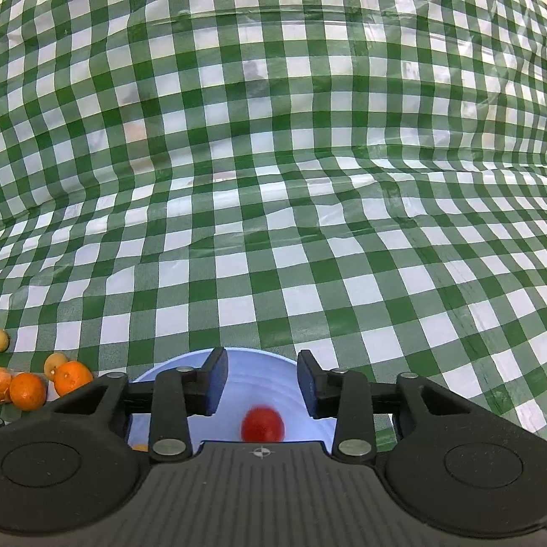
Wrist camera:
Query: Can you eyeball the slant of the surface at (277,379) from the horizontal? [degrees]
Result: 41 degrees
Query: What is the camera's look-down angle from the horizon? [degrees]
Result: 50 degrees
